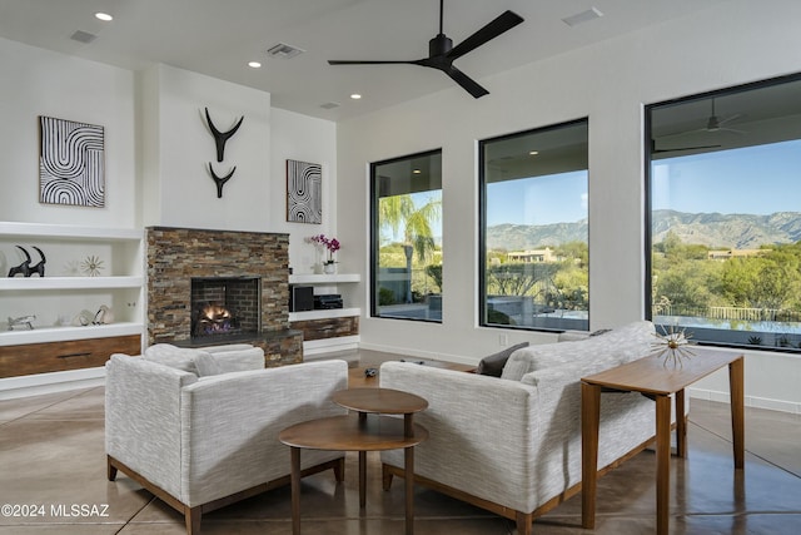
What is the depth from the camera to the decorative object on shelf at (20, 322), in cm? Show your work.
Edge pixels: (7, 322), (35, 320)
Real size across the view ≈ 26.8 cm
Size in pixels = √((35 − 7)² + (322 − 320)²) = 28 px
Focal length ≈ 530 px
Distance from the camera = focal length × real size ÷ size in pixels = 530 × 26.8 ÷ 28 = 507.3 cm
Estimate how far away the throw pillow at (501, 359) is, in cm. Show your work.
Edge pixels: (477, 366), (528, 345)
Real size across the view ≈ 27.8 cm
Size in pixels = √((528 − 477)² + (366 − 345)²) = 55 px
Distance from the camera = focal length × real size ÷ size in pixels = 530 × 27.8 ÷ 55 = 267.9 cm
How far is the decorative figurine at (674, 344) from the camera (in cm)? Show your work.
Edge pixels: (672, 326), (672, 367)
Real size across the view ≈ 23.1 cm
Size in pixels = 367 − 326 = 41 px
Distance from the camera = focal length × real size ÷ size in pixels = 530 × 23.1 ÷ 41 = 298.6 cm
